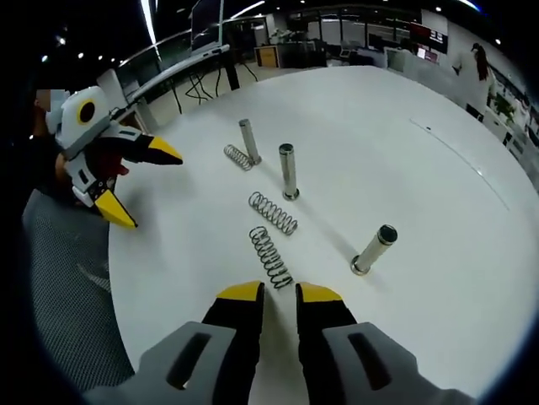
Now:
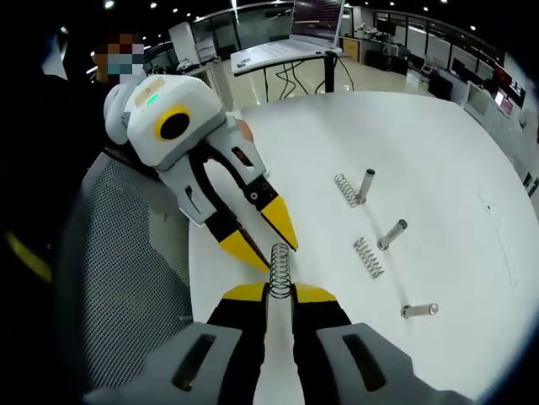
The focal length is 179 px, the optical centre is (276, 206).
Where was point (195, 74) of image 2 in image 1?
[126, 116]
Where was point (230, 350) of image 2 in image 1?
on the gripper
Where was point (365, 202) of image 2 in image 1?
[262, 162]
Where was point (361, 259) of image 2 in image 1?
[266, 218]
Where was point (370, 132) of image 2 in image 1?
[270, 106]
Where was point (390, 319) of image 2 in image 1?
[335, 283]
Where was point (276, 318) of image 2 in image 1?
[182, 313]
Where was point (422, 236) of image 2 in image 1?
[346, 173]
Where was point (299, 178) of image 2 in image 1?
[194, 165]
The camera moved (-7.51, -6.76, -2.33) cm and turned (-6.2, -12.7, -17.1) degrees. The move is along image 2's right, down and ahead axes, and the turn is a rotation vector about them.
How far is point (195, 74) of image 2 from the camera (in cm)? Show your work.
In image 1: (126, 116)
Lens distortion: too large to triangulate
Depth by eye ≈ 135.8 cm
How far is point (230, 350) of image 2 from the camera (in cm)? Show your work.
In image 1: it moves with the camera, so can't triangulate
Depth by eye ≈ 4.3 cm
